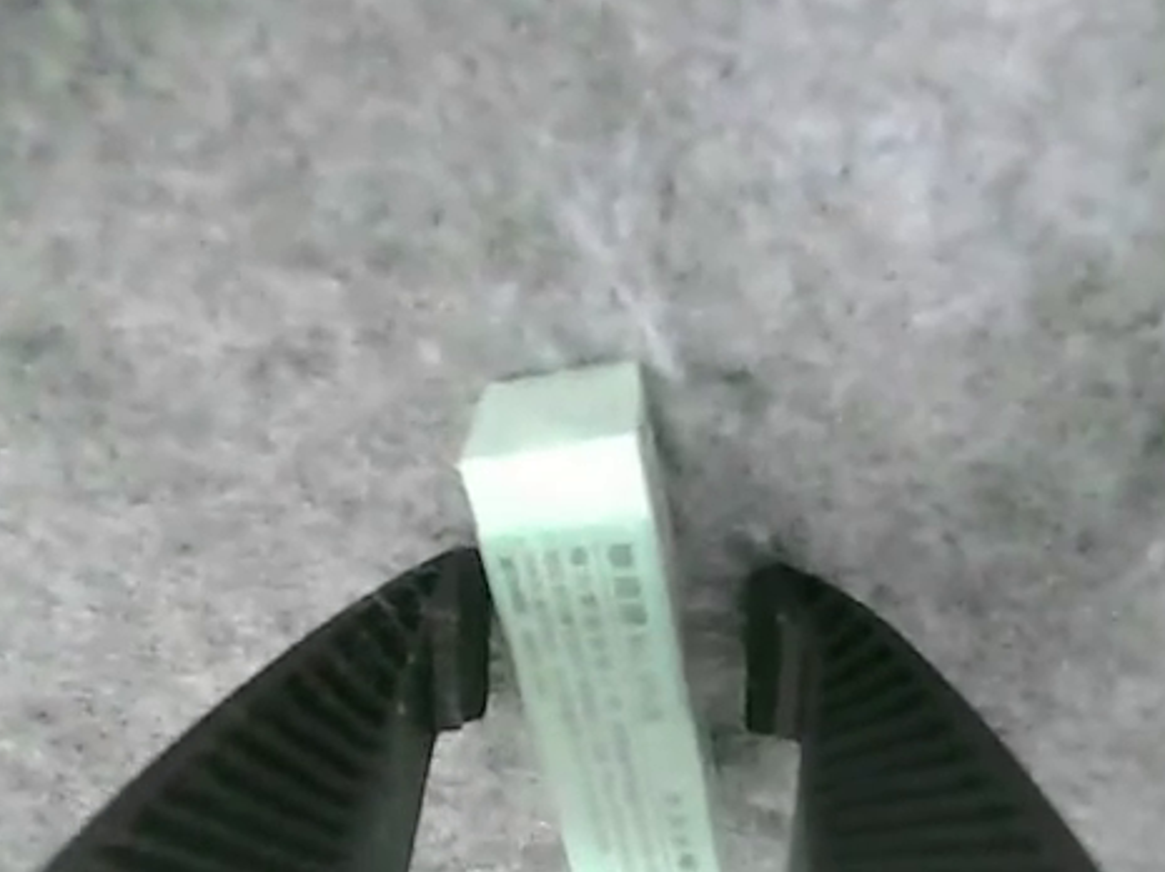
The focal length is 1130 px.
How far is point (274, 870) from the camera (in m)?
0.086
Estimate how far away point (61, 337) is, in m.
0.126
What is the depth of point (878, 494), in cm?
13.1
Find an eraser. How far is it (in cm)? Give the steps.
Location: (574, 527)
Edge pixels: (517, 670), (679, 637)
Span in the image = √((679 − 517)² + (670 − 637)²) = 165 px
Real span ≈ 1.8 cm
Depth = focal length × real span ÷ span in the image = 1130 × 1.8 ÷ 165 = 12.3 cm
